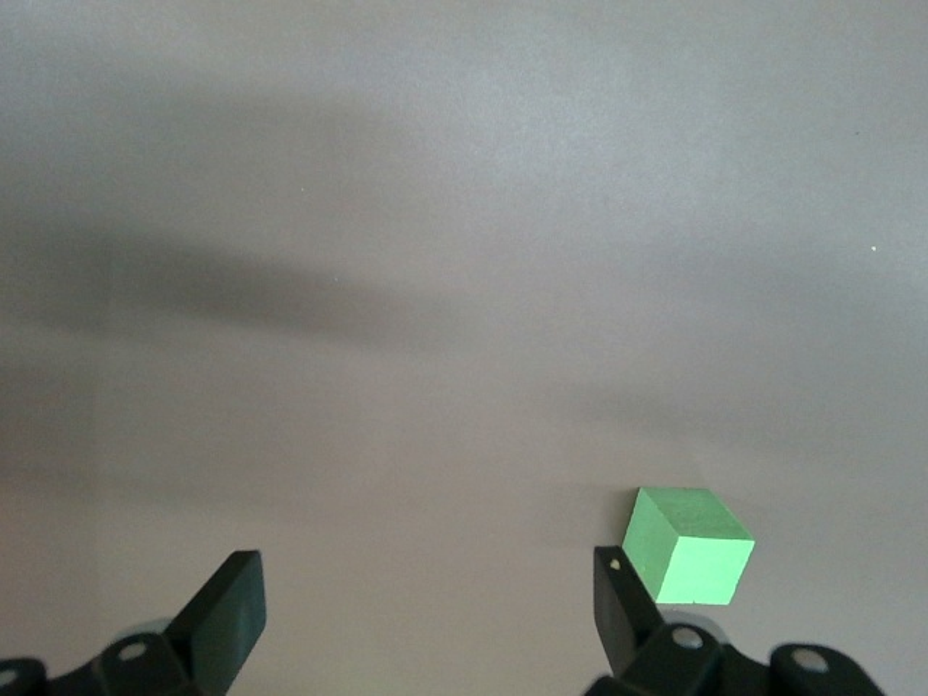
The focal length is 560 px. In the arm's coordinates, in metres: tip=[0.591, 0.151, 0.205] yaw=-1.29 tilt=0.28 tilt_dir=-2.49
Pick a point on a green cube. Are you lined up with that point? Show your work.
Green cube: at (690, 543)
Going straight down, the gripper lands at: (412, 324)
Error right in the picture ≈ 0.180 m
Error up in the picture ≈ -0.148 m
Picture right, in the arm's axes = (cos(yaw), sin(yaw)) = (cos(-1.29), sin(-1.29)) = (0.277, -0.961)
Picture up, in the arm's axes = (-sin(yaw), cos(yaw)) = (0.961, 0.277)
Move = error right × picture right + error up × picture up = 0.180 × (0.277, -0.961) + (-0.148) × (0.961, 0.277) = (-0.092, -0.214) m
New position = tip + move = (0.591, 0.151) + (-0.092, -0.214) = (0.499, -0.063) m
Length of the move = √((-0.092)² + (-0.214)²) = 0.233 m
Lined up (within 0.02 m)? 0.233 ≥ 0.02, so no
